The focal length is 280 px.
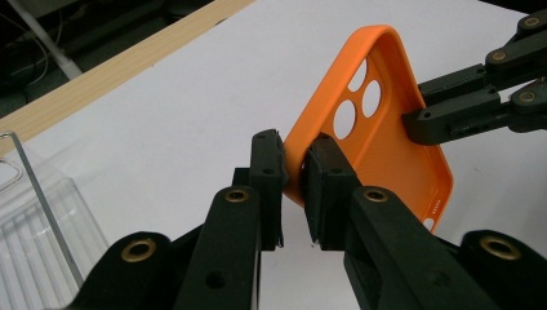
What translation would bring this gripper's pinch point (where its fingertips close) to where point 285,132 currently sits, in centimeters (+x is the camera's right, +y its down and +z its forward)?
(0.3, -2.6, 18.7)

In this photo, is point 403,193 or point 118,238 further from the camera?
point 118,238

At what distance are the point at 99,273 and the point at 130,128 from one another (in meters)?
0.298

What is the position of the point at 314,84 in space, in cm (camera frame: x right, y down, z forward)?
(4.9, -8.4, 33.5)

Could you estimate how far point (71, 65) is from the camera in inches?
54.11

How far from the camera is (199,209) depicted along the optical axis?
0.256 meters

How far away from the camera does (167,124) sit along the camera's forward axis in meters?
0.317

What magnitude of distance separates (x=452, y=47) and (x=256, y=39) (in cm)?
25.8

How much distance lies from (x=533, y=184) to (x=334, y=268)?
19.5 cm

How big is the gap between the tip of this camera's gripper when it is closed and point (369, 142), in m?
0.039

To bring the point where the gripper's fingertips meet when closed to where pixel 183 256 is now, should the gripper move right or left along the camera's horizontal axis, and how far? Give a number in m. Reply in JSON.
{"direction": "left", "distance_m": 0.032}

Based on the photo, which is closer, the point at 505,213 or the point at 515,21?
the point at 505,213

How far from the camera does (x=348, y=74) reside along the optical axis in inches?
3.78

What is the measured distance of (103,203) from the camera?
26.7 centimetres

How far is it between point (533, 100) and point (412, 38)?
0.989 ft

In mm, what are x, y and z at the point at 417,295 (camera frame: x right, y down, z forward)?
(23, 23, 45)

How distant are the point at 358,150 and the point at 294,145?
1.63 inches

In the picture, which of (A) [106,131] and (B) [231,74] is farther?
(B) [231,74]

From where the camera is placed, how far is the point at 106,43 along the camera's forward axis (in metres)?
1.511

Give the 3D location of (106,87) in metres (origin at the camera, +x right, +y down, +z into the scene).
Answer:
(-0.234, -0.096, 0.391)

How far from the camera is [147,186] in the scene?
0.273 m

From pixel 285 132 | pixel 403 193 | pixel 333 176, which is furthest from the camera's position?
pixel 285 132

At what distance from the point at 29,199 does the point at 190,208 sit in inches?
6.50

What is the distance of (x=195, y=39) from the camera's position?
40.3cm

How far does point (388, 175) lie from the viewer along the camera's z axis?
0.158 meters

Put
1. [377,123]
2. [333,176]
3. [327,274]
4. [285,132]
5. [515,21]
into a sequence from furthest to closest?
[515,21], [285,132], [327,274], [377,123], [333,176]

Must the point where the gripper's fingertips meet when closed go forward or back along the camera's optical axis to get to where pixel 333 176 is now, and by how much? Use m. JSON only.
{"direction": "back", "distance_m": 0.035}
